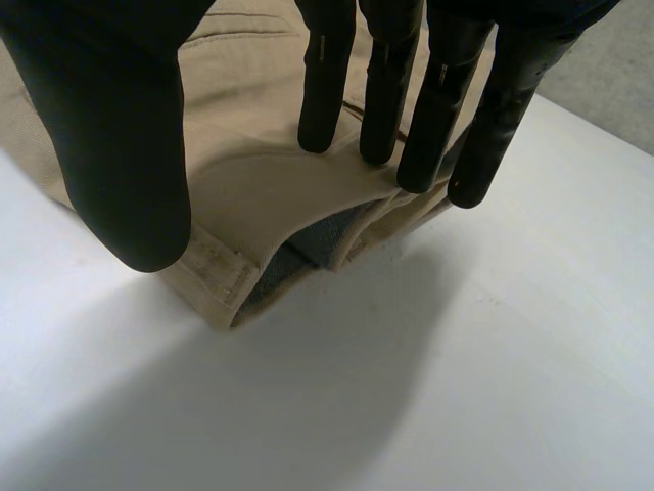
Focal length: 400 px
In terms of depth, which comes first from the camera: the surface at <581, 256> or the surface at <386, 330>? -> surface at <386, 330>
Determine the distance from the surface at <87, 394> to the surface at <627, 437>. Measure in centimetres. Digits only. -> 17.8
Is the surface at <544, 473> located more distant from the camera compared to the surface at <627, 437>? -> no
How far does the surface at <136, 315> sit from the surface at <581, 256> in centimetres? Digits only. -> 24.1
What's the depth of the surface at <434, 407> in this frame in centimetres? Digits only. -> 12.7
